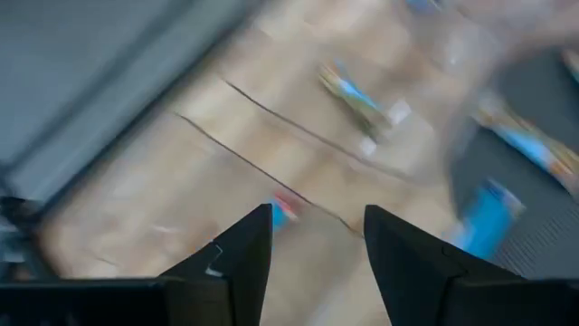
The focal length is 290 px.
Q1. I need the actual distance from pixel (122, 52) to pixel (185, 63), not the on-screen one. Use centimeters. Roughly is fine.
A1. 12 cm

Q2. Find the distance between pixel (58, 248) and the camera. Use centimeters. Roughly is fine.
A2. 40 cm

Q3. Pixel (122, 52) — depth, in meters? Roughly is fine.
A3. 0.48 m

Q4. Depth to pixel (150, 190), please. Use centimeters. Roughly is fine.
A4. 41 cm

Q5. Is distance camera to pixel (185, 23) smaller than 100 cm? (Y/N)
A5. Y

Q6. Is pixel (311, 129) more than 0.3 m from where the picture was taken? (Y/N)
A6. Y

